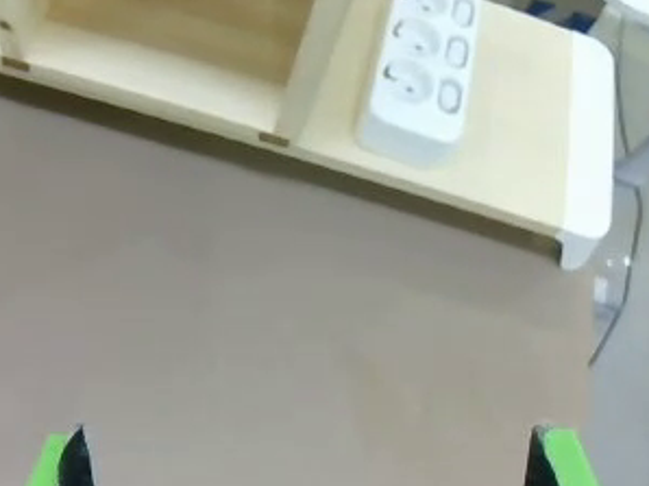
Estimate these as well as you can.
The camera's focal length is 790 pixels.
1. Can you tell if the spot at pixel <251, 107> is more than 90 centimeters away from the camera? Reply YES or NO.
NO
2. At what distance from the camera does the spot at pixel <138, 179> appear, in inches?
22.4 inches
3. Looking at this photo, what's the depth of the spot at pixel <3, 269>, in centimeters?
52.0 centimeters
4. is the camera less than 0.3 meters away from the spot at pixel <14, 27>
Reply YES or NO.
NO
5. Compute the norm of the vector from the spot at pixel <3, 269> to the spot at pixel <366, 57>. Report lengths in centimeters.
30.9 centimeters
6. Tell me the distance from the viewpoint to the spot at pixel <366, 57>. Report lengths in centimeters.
58.4 centimeters
